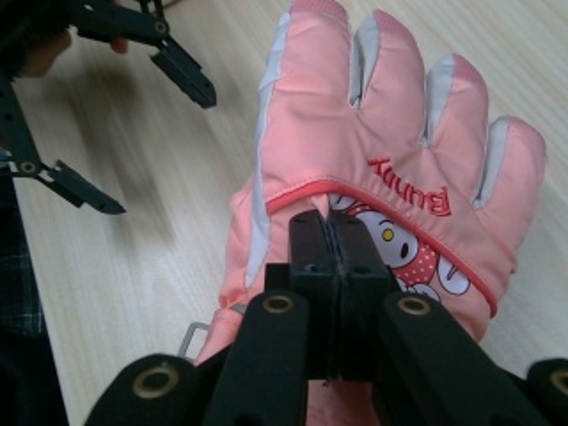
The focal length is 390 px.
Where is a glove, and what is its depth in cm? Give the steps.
Pixel: (380, 148)
Endpoints: (253, 176), (520, 240)
Span in the image = sqrt((520 - 253)^2 + (240 - 176)^2) = 275 px
Real span ≈ 9.4 cm
Depth = focal length * real span / span in the image = 390 * 9.4 / 275 = 13.3 cm
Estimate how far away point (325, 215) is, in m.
0.11
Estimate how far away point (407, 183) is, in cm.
12.4
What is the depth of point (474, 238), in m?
0.12
